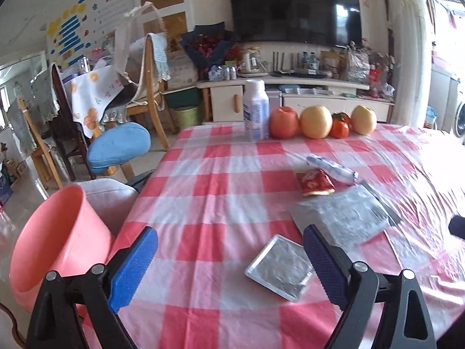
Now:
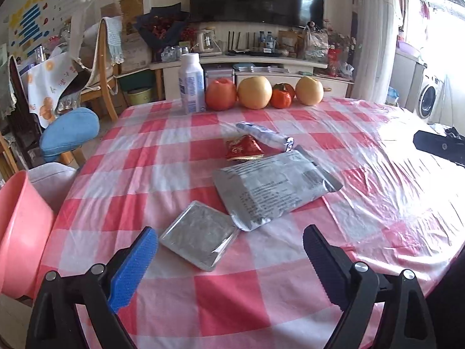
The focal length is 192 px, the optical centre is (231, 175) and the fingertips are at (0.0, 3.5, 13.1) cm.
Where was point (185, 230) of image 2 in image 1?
[271, 263]
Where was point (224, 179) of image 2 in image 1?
[303, 214]
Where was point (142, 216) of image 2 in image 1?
[222, 247]
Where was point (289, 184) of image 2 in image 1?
[360, 220]
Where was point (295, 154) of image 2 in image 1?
[362, 189]
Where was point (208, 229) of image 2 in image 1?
[294, 263]
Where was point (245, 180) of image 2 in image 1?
[323, 216]
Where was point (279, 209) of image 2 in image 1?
[353, 244]
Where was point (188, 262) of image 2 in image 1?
[275, 294]
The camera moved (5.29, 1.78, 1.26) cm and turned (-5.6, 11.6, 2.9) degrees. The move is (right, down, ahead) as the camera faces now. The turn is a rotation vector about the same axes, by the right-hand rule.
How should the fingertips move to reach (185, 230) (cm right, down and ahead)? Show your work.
Same point in image 1: (271, 263)
Lens distortion: too large to triangulate
Depth: about 18.2 cm
Right of the camera: about -4.6 cm
Down from the camera: about 5.4 cm
From the fingertips = (right, down, depth) - fingertips = (-4.6, 5.4, 18.2) - (0.0, 3.5, 13.1) = (-4.6, 1.9, 5.1) cm
Between the fingers? no
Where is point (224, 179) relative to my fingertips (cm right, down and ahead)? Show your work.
Same point in image 1: (303, 214)
Lens distortion: too large to triangulate
Depth: about 23.4 cm
Right of the camera = (x - centre x) * depth / focal length = (224 - 231) * 23.4 / 192 = -0.9 cm
Down from the camera = (y - centre y) * depth / focal length = (179 - 175) * 23.4 / 192 = 0.5 cm
From the fingertips = (right, down, depth) - fingertips = (-0.9, 0.5, 23.4) - (0.0, 3.5, 13.1) = (-0.9, -3.0, 10.3) cm
Between the fingers? no
